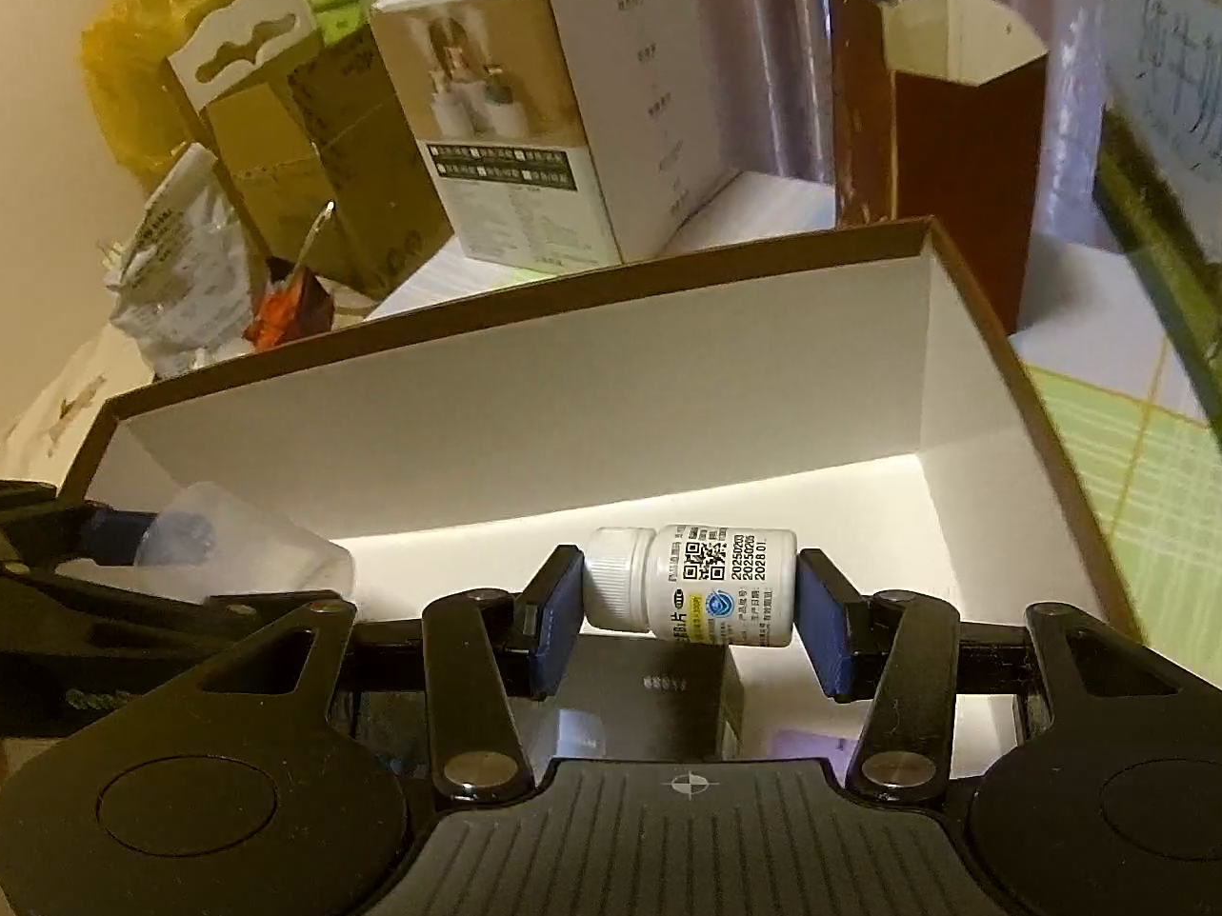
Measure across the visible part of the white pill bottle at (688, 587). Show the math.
True size ≈ 2.3 cm
Opposite edges: (686, 640), (692, 525)
Apparent size = √((692 - 686)² + (640 - 525)²) = 115 px
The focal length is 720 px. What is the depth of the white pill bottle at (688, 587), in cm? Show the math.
Distance = focal length × true size / apparent size = 720 × 2.3 / 115 = 14.4 cm
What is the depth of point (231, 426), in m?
0.252
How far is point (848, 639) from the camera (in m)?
0.100
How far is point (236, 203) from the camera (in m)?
0.978
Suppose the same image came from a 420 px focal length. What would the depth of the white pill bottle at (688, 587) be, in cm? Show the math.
Distance = focal length × true size / apparent size = 420 × 2.3 / 115 = 8.4 cm
